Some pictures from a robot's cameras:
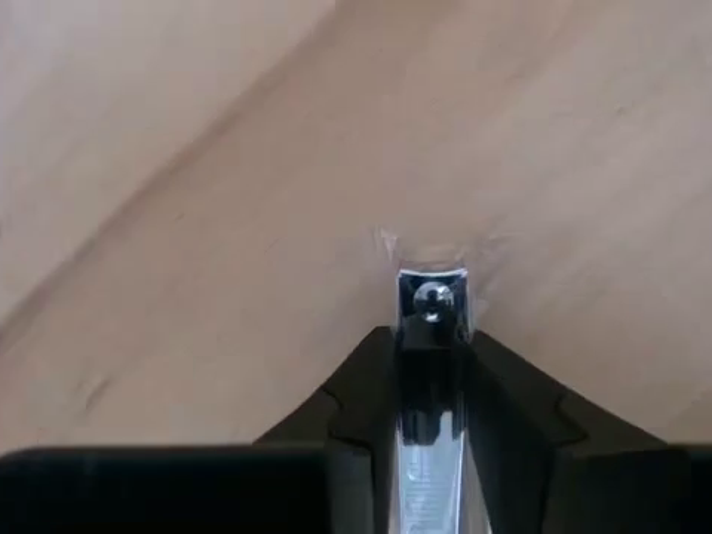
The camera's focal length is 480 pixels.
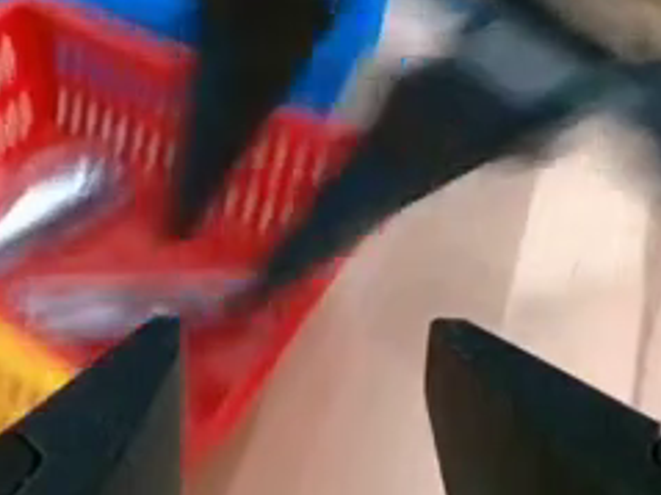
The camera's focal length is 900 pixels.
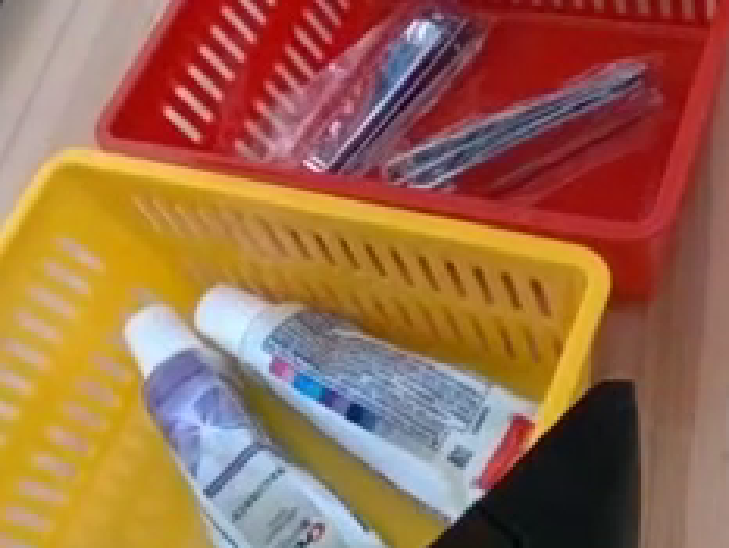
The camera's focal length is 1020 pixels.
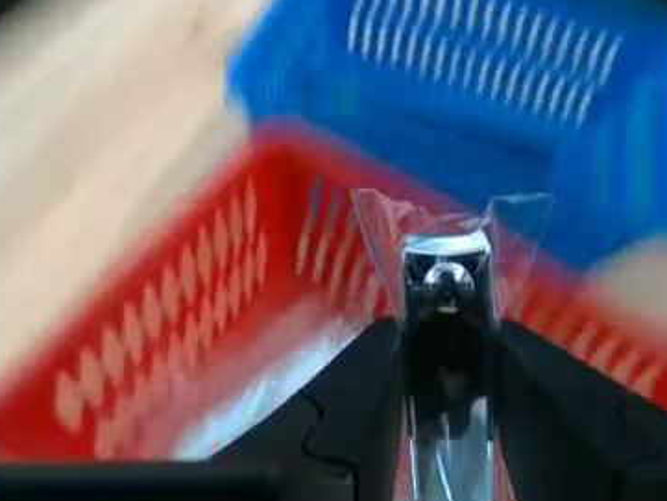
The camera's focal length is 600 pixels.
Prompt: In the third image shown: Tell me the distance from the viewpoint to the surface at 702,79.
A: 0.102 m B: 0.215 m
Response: B

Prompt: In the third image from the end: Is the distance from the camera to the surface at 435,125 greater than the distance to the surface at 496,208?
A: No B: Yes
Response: A

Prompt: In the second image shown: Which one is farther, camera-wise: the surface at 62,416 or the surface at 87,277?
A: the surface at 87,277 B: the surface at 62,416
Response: A

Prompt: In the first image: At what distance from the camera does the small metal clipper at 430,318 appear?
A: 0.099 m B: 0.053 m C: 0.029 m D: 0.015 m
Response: A

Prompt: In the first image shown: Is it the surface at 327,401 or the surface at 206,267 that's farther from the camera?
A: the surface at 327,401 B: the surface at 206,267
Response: B

